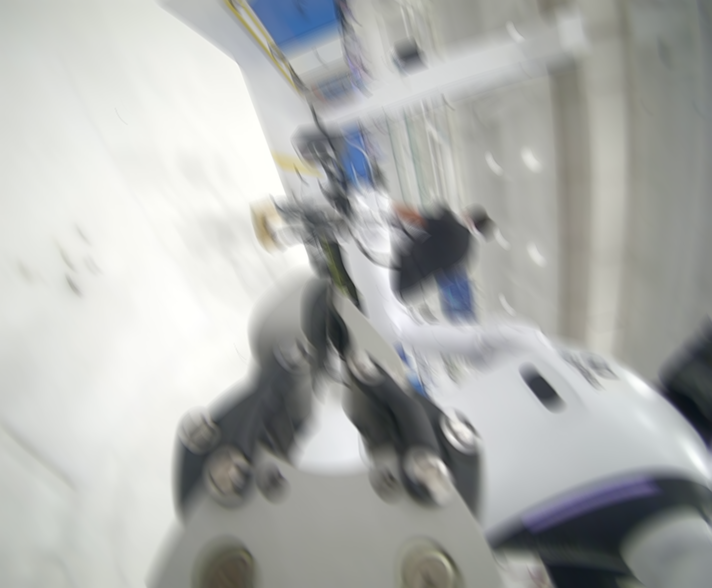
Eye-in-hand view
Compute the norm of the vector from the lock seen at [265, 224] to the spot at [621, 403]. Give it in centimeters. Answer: Approx. 47.8 centimetres.
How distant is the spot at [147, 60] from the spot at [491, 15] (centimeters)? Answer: Approx. 546.3 centimetres.
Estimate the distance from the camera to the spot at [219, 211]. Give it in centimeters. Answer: Approx. 42.9 centimetres.
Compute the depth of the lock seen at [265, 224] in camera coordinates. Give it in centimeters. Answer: Approx. 33.3 centimetres.
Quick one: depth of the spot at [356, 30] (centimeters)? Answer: Approx. 449.6 centimetres.
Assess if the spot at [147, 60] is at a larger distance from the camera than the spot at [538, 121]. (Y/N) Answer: N.
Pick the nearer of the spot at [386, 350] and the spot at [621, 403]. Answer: The spot at [386, 350].
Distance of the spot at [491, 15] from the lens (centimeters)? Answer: Approx. 344.8 centimetres.
